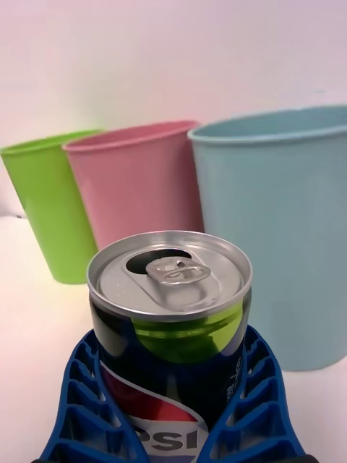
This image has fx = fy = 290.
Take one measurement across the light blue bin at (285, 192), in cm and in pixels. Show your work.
Actual size ≈ 26.4 cm
Edge pixels: (267, 114), (293, 369)
Size in the image = √((293 - 267)² + (369 - 114)²) = 256 px
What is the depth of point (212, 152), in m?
0.22
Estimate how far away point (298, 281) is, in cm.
23.3
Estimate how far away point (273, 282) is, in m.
0.24
